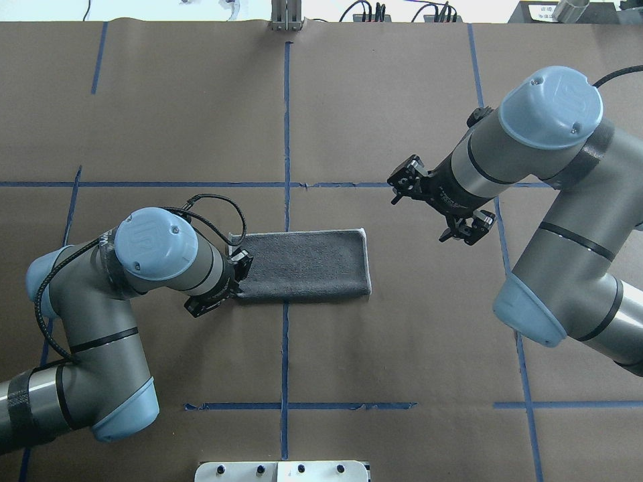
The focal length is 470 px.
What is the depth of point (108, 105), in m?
0.952
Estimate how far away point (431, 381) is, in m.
0.770
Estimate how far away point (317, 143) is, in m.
0.931
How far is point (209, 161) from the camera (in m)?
0.917
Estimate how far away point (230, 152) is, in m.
0.923
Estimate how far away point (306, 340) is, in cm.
79.2
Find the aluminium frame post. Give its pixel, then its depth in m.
(286, 15), 0.992 m
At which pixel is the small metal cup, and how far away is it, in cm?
(566, 11), 107.9 cm
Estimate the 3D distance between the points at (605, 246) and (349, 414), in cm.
46.2
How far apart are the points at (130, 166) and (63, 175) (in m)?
0.125
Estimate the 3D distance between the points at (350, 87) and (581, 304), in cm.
67.3
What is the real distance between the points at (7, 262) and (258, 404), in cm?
51.0
